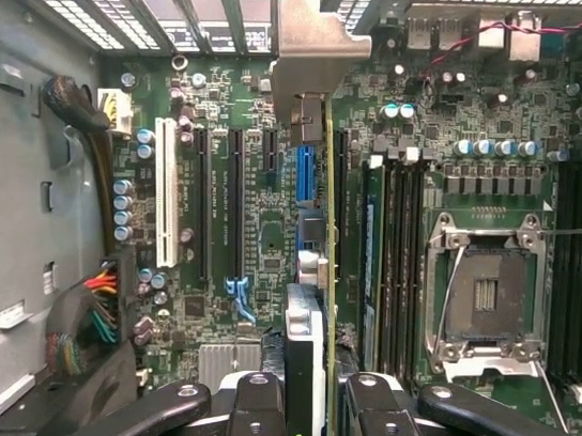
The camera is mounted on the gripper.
**Question:** Depth reading at the bare processor socket near (484, 294)? Reply in plain English.
**Answer:** Looks like 26.4 centimeters.

**Question:** Which is closest to the camera between the spot at pixel (393, 171) and the spot at pixel (381, 420)? Reply in plain English.
**Answer:** The spot at pixel (381, 420) is nearer.

**Question:** Need depth of the spot at pixel (395, 140) from the camera. Reply in plain English.
**Answer:** Roughly 25.6 centimeters.

**Question:** Could you tell me how far apart the bare processor socket near (484, 294) and the spot at pixel (166, 155) really are? Reply in plain English.
**Answer:** It comes to 21.1 centimeters.

